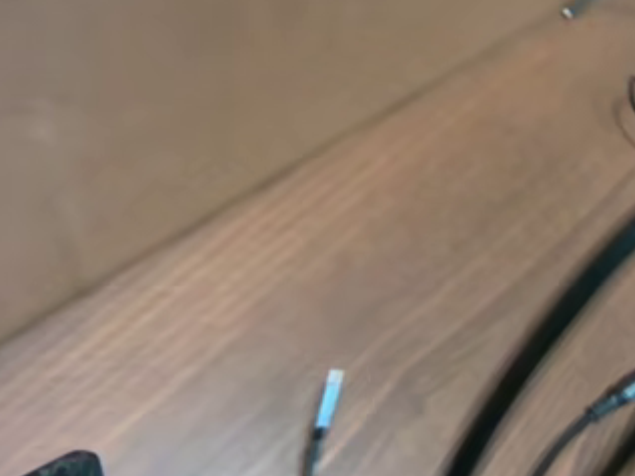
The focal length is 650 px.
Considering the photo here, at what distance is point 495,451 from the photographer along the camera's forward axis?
1.108ft

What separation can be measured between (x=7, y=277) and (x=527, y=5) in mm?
489

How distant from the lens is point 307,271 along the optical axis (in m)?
0.40

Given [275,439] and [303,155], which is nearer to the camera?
[275,439]

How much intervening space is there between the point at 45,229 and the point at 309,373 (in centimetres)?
14.7

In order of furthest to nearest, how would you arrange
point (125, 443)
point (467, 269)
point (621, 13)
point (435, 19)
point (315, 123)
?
1. point (621, 13)
2. point (435, 19)
3. point (315, 123)
4. point (467, 269)
5. point (125, 443)

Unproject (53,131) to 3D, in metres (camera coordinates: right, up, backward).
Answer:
(-0.110, 0.045, -0.301)

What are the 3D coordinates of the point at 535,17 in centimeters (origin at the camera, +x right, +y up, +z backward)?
(21.6, 22.0, -62.7)

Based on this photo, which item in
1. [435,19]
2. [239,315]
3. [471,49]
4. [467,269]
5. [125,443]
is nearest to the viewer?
[125,443]

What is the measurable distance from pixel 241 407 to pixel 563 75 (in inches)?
17.11

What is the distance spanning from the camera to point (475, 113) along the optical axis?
528 mm

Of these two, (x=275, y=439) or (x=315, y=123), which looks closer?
(x=275, y=439)

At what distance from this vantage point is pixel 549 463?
33.3cm

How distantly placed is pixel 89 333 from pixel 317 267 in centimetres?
13.0

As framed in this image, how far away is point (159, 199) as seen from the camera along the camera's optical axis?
377 millimetres

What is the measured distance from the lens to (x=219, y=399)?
34.5 cm

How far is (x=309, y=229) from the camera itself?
426 millimetres

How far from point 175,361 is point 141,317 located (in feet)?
0.11

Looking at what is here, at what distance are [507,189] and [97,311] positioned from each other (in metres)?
0.29

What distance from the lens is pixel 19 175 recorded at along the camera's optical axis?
302 mm

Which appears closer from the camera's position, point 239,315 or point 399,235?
point 239,315

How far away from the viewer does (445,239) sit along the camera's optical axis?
434 millimetres

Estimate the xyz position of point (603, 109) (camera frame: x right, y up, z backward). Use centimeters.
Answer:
(25.8, 11.8, -55.9)
